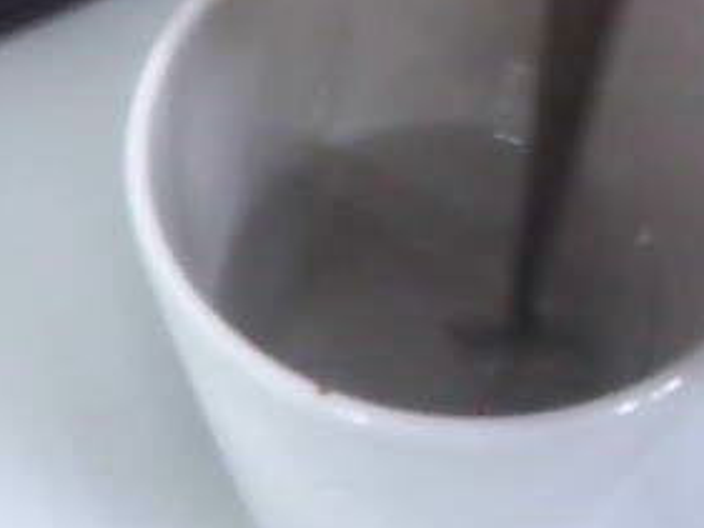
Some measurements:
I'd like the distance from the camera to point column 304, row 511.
about 16.8 centimetres

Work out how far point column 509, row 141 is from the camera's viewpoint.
about 19.6 centimetres

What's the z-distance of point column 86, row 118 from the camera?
about 29.6 centimetres

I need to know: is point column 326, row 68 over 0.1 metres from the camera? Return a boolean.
true

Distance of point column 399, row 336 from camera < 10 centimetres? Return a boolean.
false

